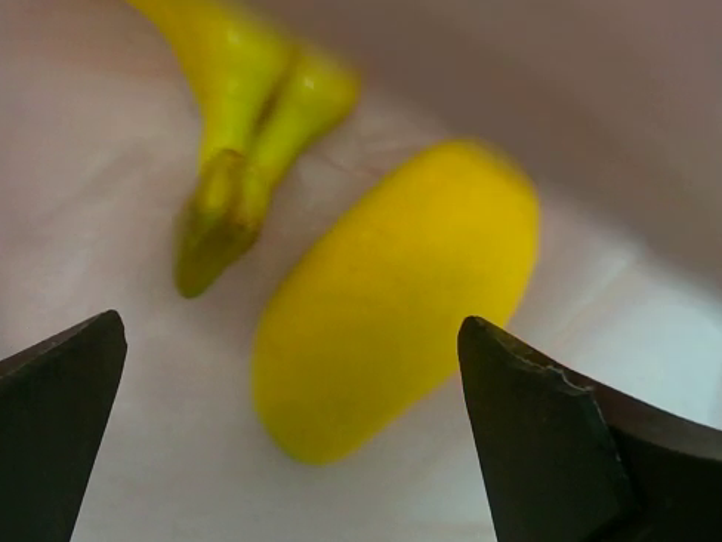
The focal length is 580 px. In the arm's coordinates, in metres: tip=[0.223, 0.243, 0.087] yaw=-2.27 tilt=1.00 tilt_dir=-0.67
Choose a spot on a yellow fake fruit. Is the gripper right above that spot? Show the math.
Yellow fake fruit: at (434, 251)
Going straight down, the gripper lands at: (301, 331)
Offset right in the image ≈ 0.043 m
Offset up in the image ≈ 0.026 m
Image right, in the arm's axes = (cos(yaw), sin(yaw)) = (cos(-2.27), sin(-2.27)) = (-0.644, -0.765)
Image up, in the arm's axes = (-sin(yaw), cos(yaw)) = (0.765, -0.644)
Move = offset right × image right + offset up × image up = 0.043 × (-0.644, -0.765) + 0.026 × (0.765, -0.644) = (-0.008, -0.050) m
New position = tip + move = (0.223, 0.243) + (-0.008, -0.050) = (0.215, 0.193) m
Distance to move = √((-0.008)² + (-0.050)²) = 0.051 m
Lined up (within 0.02 m)? 0.051 ≥ 0.02, so no
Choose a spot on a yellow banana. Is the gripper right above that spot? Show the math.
Yellow banana: at (270, 94)
Going straight down, the gripper lands at: (301, 331)
Offset right in the image ≈ -0.012 m
Offset up in the image ≈ 0.079 m
Image right, in the arm's axes = (cos(yaw), sin(yaw)) = (cos(-2.27), sin(-2.27)) = (-0.644, -0.765)
Image up, in the arm's axes = (-sin(yaw), cos(yaw)) = (0.765, -0.644)
Move = offset right × image right + offset up × image up = -0.012 × (-0.644, -0.765) + 0.079 × (0.765, -0.644) = (0.068, -0.042) m
New position = tip + move = (0.223, 0.243) + (0.068, -0.042) = (0.291, 0.201) m
Distance to move = √(0.068² + (-0.042)²) = 0.080 m
Lined up (within 0.02 m)? 0.080 ≥ 0.02, so no
